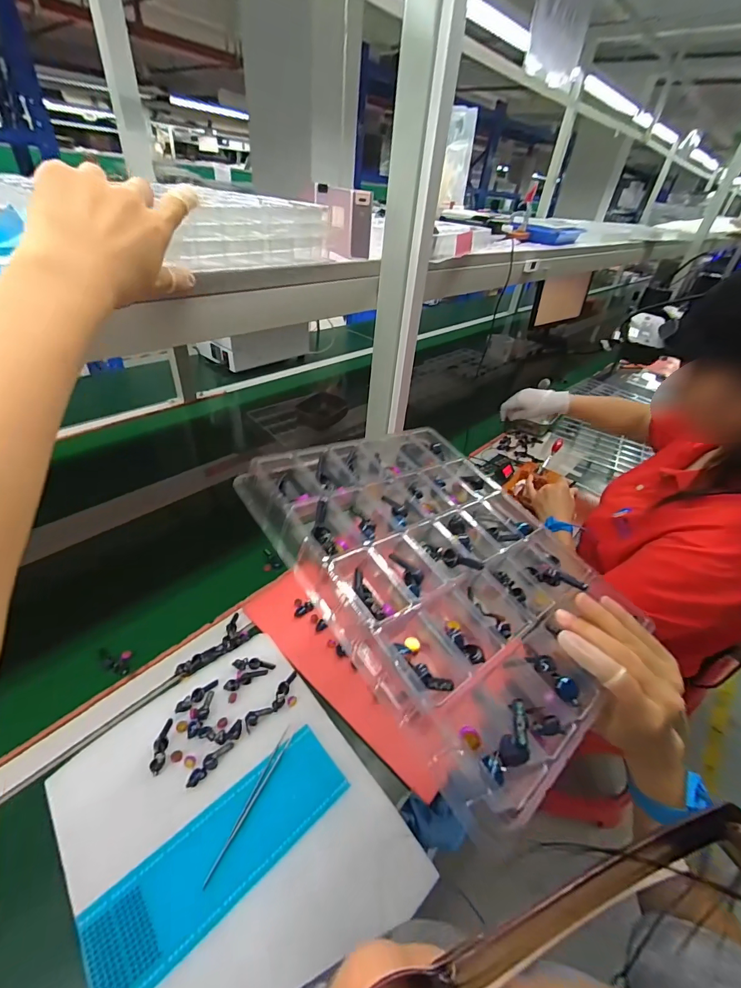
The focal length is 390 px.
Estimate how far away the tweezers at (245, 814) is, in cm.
41.8
